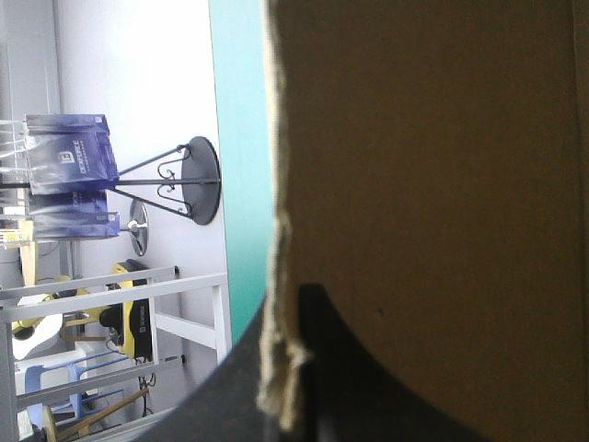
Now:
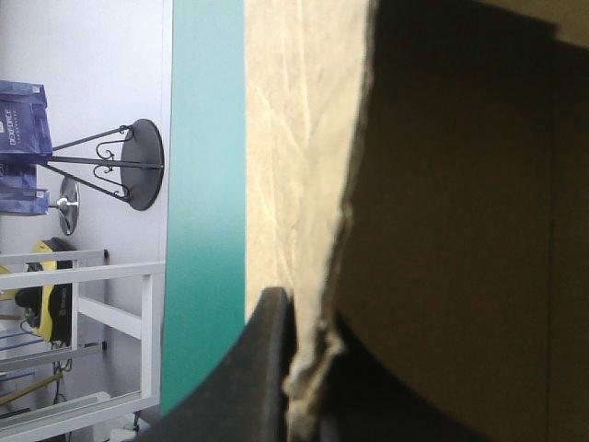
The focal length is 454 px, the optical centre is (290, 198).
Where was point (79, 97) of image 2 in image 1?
[138, 124]
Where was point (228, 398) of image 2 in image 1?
on the gripper
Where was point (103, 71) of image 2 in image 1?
[157, 97]
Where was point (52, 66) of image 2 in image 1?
[112, 99]
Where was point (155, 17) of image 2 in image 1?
[199, 39]
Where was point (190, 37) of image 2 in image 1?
[229, 35]
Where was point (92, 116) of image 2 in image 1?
[152, 141]
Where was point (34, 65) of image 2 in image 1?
[96, 101]
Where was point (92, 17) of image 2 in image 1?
[143, 48]
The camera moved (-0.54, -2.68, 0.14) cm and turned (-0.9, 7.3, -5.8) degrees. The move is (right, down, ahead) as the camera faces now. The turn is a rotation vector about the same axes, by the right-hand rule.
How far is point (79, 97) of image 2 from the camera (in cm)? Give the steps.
In image 1: (138, 124)
Lens distortion: small
With the camera's turn undone = (138, 124) rotated by (0.9, -7.3, 5.8) degrees = (79, 94)
Parallax in y = 94 - 97 = -3 px, too small to triangulate
Depth ≈ 326.7 cm
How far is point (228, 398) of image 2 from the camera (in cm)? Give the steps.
In image 1: it moves with the camera, so can't triangulate
Depth ≈ 7.0 cm
